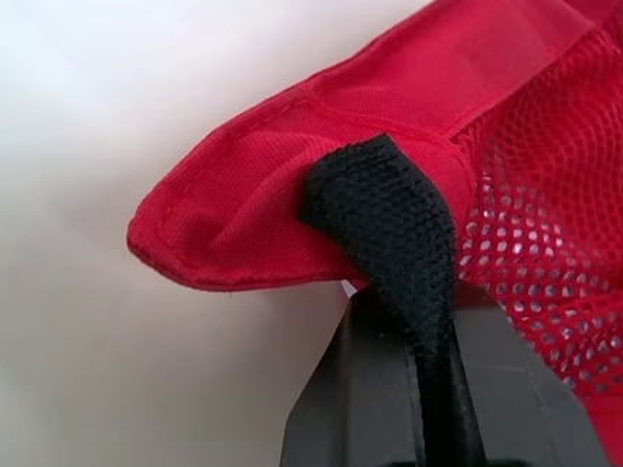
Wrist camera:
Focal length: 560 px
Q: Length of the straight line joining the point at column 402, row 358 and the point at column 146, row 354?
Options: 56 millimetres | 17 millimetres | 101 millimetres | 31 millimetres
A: 56 millimetres
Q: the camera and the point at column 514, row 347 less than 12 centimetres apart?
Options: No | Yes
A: Yes
